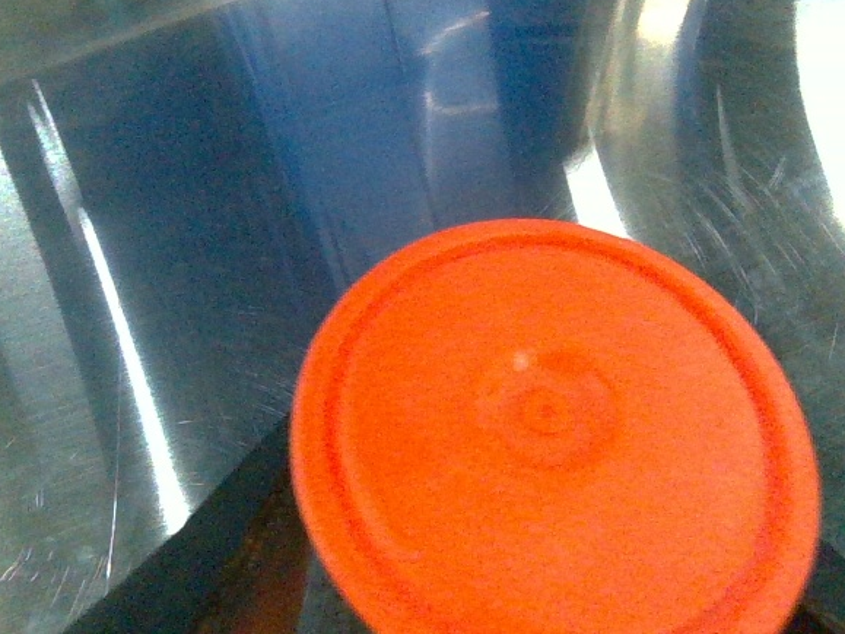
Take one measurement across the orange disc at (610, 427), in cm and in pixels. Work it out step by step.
Physical span: about 5.5 cm
Opposite edges: (292, 427), (804, 427)
Span in pixels = 804 - 292 = 512 px
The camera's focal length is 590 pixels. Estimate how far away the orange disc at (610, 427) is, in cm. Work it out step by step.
Depth = focal length * physical span / span in pixels = 590 * 5.5 / 512 = 6.3 cm
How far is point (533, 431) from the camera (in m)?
0.06
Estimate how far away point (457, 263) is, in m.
0.07
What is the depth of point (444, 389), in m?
0.07
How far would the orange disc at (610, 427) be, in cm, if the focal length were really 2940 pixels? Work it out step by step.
Depth = focal length * physical span / span in pixels = 2940 * 5.5 / 512 = 31.6 cm
